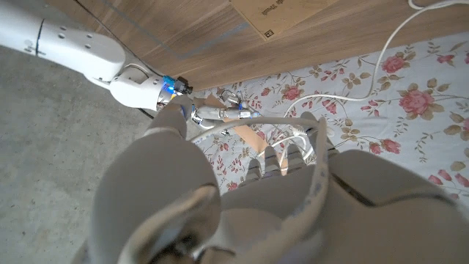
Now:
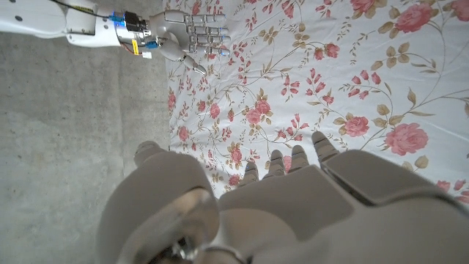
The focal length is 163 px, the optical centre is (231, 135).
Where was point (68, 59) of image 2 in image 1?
[115, 133]
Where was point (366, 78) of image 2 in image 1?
[449, 179]
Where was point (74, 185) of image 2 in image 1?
out of view
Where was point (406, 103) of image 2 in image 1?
out of view
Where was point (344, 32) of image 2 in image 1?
[401, 130]
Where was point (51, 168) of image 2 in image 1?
[50, 250]
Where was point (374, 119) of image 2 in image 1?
out of view
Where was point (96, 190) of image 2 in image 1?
out of view
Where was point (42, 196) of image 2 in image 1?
out of view
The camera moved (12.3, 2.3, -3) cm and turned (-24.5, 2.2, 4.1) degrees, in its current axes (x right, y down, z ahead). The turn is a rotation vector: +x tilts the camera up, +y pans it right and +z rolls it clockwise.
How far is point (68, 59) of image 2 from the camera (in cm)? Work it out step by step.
Same point in image 1: (115, 133)
Lens distortion: small, but non-square pixels can throw off triangulation
Depth ≈ 68.9 cm
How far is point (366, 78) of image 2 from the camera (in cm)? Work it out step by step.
Same point in image 1: (449, 179)
Lens distortion: small
Without the rotation = (449, 179) rotated by (24.5, -2.2, -4.1) degrees = (432, 93)
Shift in x = 432 - 366 = 66 px
Pixels from centre = 432 - 231 = 201 px
Depth = (focal length · move right - pixels from centre · move ahead) / shift = (163 · 12.3 - 201 · (-3)) / 66 = (2004.9 - (-603)) / 66 = 2607.9 / 66 = 39.5 cm
